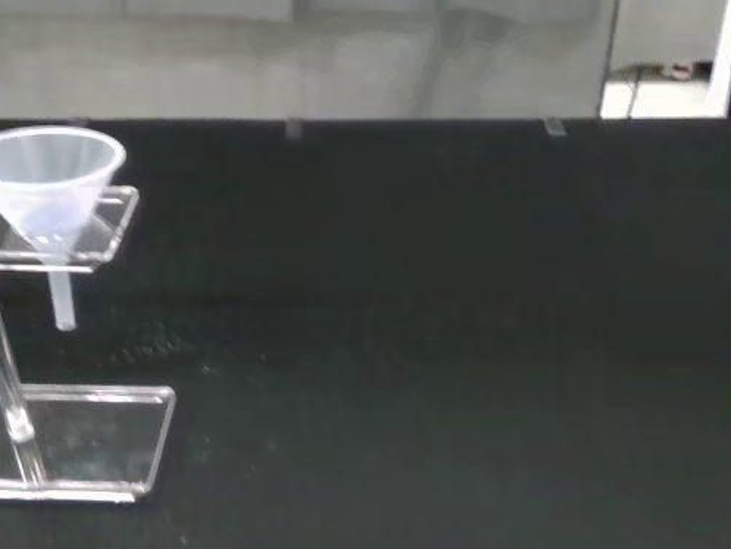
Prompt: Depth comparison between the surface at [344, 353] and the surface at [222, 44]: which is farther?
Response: the surface at [222, 44]

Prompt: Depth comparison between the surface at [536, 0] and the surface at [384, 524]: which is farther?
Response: the surface at [536, 0]

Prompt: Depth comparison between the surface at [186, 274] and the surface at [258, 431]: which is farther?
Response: the surface at [186, 274]

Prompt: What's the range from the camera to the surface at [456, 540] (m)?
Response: approx. 0.574 meters

